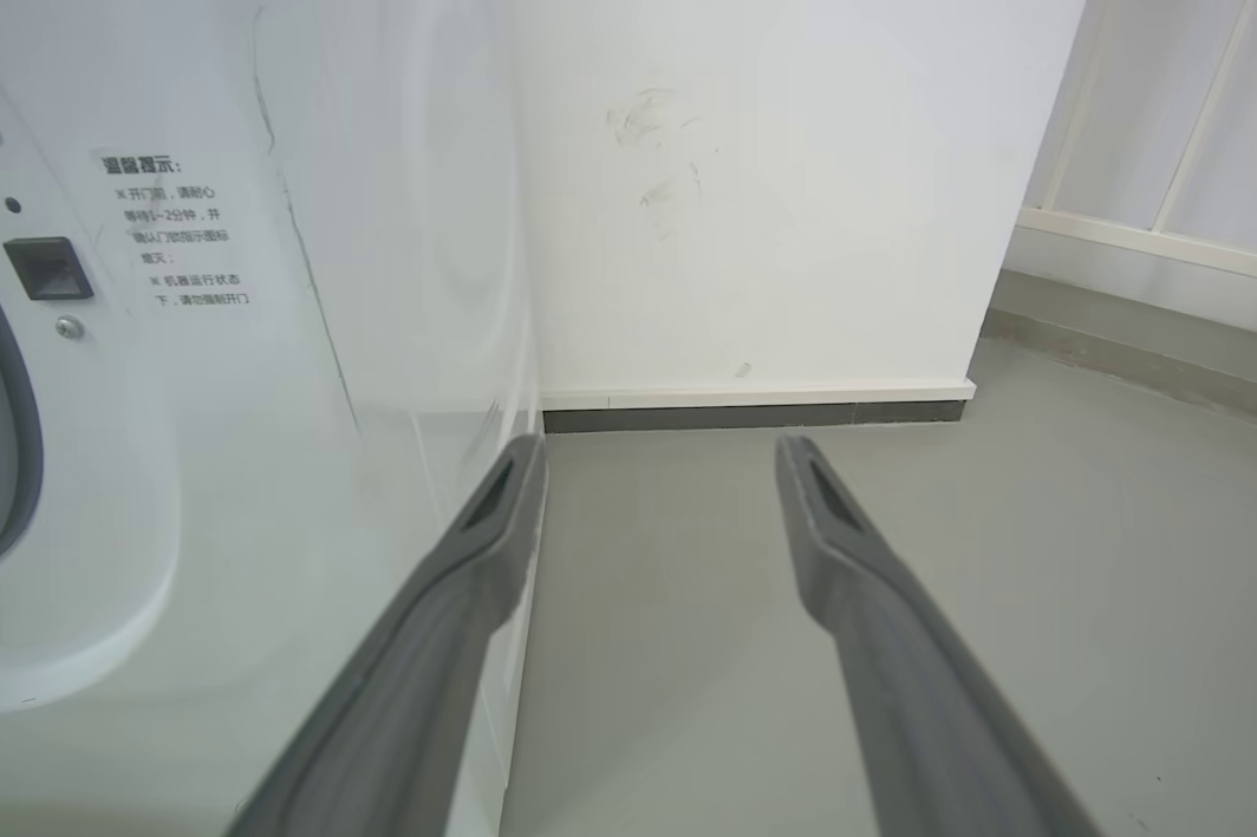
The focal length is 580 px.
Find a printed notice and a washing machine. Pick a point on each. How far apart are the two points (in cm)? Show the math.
Printed notice: pixel (174, 237), depth ≈ 17.6 cm
Washing machine: pixel (221, 391), depth ≈ 20.5 cm
Gap in the image plane ≈ 4.7 cm
Depth gap = 20.5 - 17.6 = 2.9 cm
Total distance = √(gap in the image plane² + depth gap²) = √(4.7² + 2.9²) = 5.5 cm
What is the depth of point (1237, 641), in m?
0.62
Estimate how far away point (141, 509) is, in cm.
25.8
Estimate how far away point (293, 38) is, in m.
0.18
